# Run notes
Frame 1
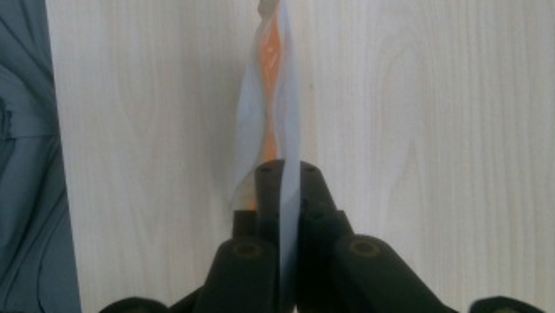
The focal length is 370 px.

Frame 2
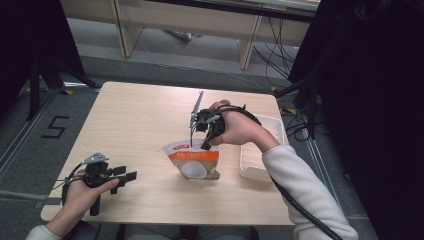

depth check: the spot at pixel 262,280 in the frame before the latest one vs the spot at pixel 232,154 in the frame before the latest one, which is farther the spot at pixel 232,154 in the frame before the latest one
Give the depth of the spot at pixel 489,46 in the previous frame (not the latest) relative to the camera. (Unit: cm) 27.1 centimetres
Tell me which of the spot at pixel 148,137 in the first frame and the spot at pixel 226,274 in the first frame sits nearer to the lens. the spot at pixel 226,274 in the first frame
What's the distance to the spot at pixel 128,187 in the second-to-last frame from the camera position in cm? 26.7 centimetres
